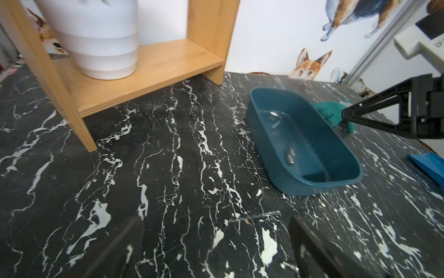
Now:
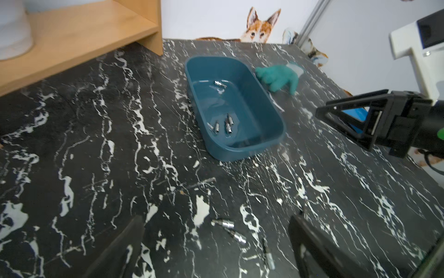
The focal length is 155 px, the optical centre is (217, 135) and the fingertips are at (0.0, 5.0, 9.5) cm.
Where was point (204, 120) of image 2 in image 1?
[274, 146]
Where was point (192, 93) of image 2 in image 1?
[258, 119]
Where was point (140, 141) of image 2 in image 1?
[205, 161]
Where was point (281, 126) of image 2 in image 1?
[356, 164]
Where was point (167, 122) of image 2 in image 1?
[228, 146]
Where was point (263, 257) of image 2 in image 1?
out of view
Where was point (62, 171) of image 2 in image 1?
[139, 178]
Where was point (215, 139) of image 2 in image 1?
[286, 167]
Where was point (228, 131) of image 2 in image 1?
[290, 162]
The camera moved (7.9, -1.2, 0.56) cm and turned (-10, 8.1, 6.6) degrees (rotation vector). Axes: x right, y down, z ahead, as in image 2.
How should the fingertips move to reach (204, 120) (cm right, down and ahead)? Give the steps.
In image 1: (274, 146)
Lens distortion: small
Without the rotation = (274, 146) rotated by (10, -8.1, -6.6) degrees = (250, 114)
Parallax in x = 250 − 204 = 46 px
Pixels from centre = 250 − 217 = 33 px
Depth = (focal length × move right − pixels from centre × move ahead) ÷ parallax = (155 × 7.9 − 33 × 0.56) ÷ 46 = (1224.5 − 18.48) ÷ 46 = 1206.02 ÷ 46 = 26.2 cm
Right of the camera ≈ -2.1 cm
Down from the camera ≈ -2.4 cm
Offset = (right, down, depth) − fingertips = (-2.1, -2.4, 26.2) − (0.0, 5.0, 9.5) = (-2.1, -7.4, 16.7) cm
Between the fingers? no
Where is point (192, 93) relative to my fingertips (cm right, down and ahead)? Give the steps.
In image 1: (258, 119)
Lens distortion: small
Without the rotation = (258, 119) rotated by (10, -8.1, -6.6) degrees = (233, 88)
Parallax in x = 233 − 192 = 41 px
Pixels from centre = 233 − 217 = 16 px
Depth = (focal length × move right − pixels from centre × move ahead) ÷ parallax = (155 × 7.9 − 16 × 0.56) ÷ 41 = (1224.5 − 8.96) ÷ 41 = 1215.54 ÷ 41 = 29.6 cm
Right of the camera ≈ -4.7 cm
Down from the camera ≈ -7.5 cm
Offset = (right, down, depth) − fingertips = (-4.7, -7.5, 29.6) − (0.0, 5.0, 9.5) = (-4.7, -12.5, 20.1) cm
Between the fingers? no
